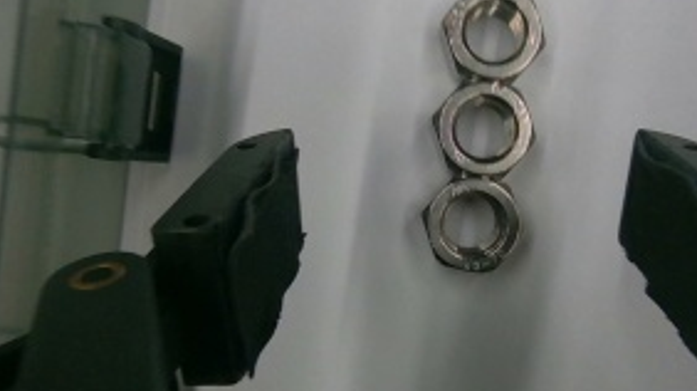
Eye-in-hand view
1. Tell me if the small silver metal nut located at (x=493, y=97) is wider than 0.4 in. True or false?
True
2. I'd like the distance from the camera to the small silver metal nut located at (x=493, y=97). [inches] Tell me briefly.
Approximately 4.8 in.
